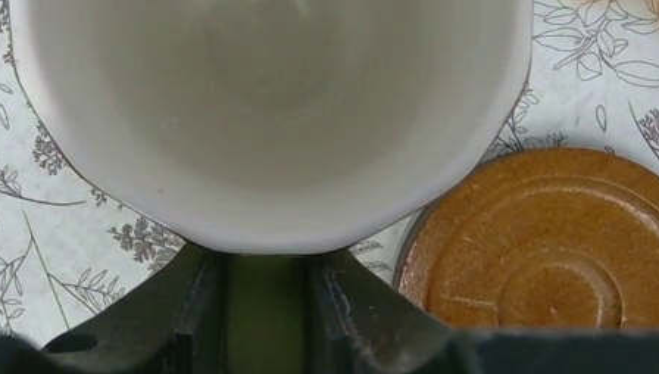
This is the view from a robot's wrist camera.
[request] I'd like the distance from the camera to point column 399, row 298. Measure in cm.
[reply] 9.5 centimeters.
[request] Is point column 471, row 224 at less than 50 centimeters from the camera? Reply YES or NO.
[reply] YES.
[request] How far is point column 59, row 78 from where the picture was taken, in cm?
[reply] 9.9 centimeters.
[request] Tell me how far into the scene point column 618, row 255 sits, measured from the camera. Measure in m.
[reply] 0.219 meters.
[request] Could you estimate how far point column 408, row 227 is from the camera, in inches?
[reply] 8.8 inches.
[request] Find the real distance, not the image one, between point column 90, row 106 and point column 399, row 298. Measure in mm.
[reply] 58 millimeters.
